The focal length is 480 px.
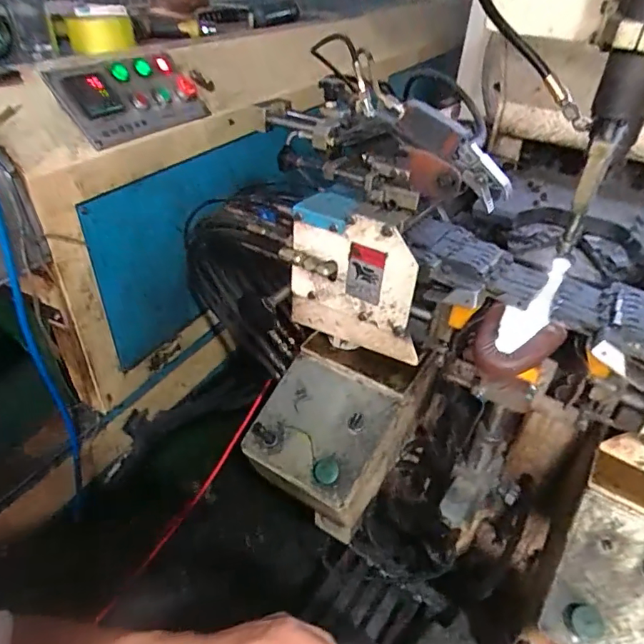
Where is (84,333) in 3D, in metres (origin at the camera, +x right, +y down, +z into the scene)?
(-0.424, 0.020, 0.866)

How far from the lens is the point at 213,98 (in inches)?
37.68

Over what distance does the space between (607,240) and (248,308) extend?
66.1 cm

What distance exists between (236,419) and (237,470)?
141 mm

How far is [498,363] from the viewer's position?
59.0 cm

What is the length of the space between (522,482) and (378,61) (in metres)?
1.394

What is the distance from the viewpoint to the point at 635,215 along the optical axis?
2.330 feet

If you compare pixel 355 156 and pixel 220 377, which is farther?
pixel 220 377

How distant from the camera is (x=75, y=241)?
2.548 feet

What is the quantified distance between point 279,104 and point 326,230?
256mm

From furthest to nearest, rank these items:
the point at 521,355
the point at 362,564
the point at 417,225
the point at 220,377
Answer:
the point at 220,377, the point at 362,564, the point at 417,225, the point at 521,355

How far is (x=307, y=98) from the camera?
46.65 inches

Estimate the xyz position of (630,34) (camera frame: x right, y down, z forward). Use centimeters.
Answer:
(26.5, -24.7, 41.7)

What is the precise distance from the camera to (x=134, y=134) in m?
0.824

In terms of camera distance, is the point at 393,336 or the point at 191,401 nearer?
the point at 393,336

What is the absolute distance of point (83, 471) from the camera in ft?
3.167

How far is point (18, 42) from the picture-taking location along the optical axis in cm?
87.9

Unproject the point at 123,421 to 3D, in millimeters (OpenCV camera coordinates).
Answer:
(-422, 212, 1033)

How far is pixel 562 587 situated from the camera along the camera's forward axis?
693 mm

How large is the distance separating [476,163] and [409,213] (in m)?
0.106

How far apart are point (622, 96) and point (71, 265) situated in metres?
0.777

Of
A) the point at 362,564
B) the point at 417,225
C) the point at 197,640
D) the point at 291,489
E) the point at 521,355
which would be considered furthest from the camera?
the point at 362,564
